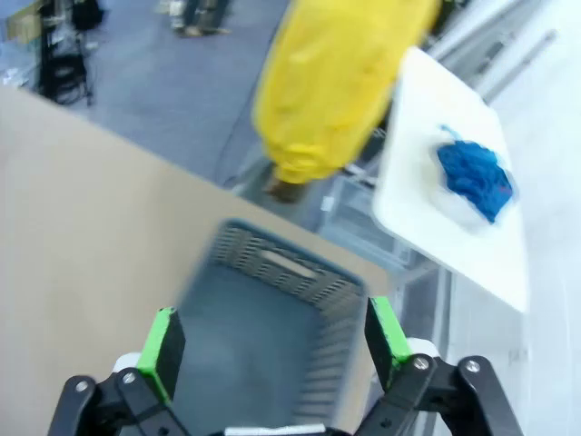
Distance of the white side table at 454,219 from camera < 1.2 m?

Yes.

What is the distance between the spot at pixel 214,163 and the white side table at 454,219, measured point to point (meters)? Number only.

1.26

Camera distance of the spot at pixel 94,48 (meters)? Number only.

1.78

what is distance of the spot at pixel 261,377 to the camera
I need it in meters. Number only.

0.44

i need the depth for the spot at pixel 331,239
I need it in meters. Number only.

1.60

